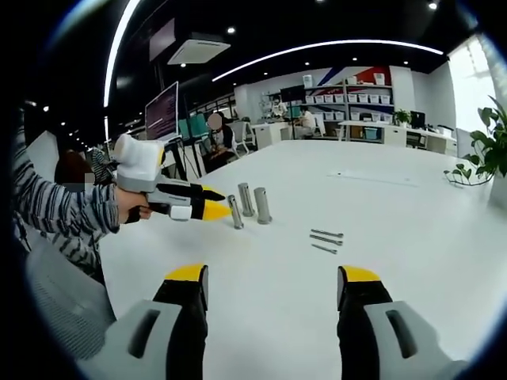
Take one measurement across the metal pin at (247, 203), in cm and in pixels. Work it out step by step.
Actual span: about 6.9 cm
Edges: (244, 182), (249, 216)
Span in the image = sqrt((249 - 244)^2 + (216 - 182)^2) = 34 px
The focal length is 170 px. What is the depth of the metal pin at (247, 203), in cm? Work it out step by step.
Distance from the camera = focal length * actual span / span in the image = 170 * 6.9 / 34 = 34.5 cm
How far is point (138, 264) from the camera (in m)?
0.219
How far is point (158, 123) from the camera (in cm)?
61.3
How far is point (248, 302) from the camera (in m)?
0.161
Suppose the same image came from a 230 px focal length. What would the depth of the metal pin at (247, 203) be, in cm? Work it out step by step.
Distance from the camera = focal length * actual span / span in the image = 230 * 6.9 / 34 = 46.7 cm
